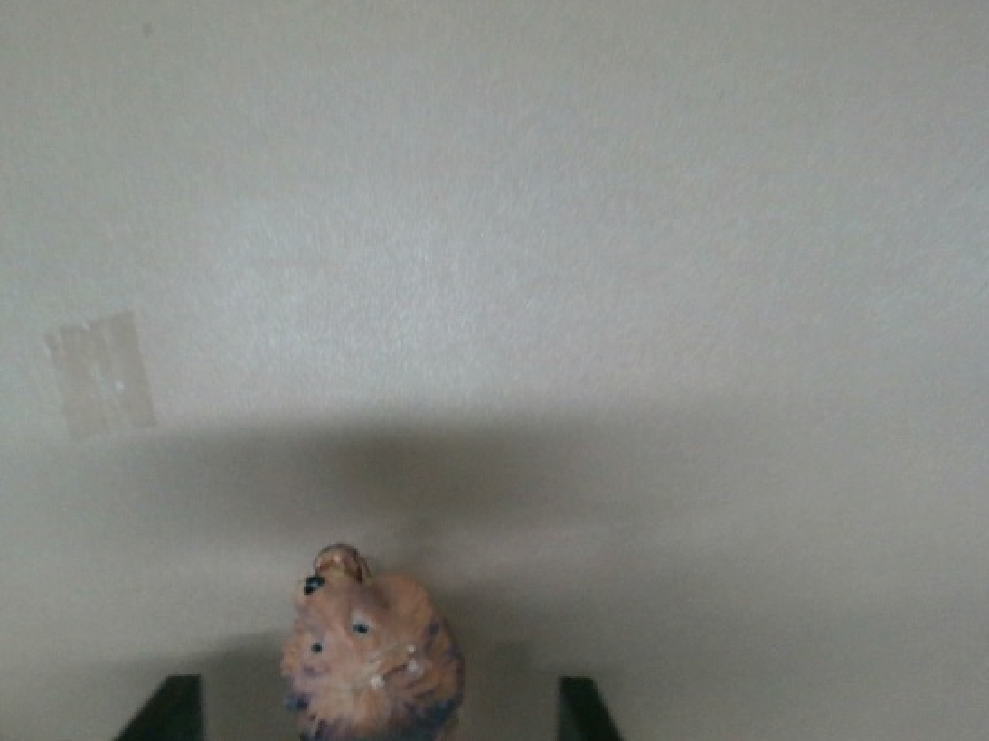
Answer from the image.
How much jaw opening does the tape scrap require? Use inches. Just the number.
0.9
Who's closer to the camera, the tape scrap or the lion statue?
lion statue
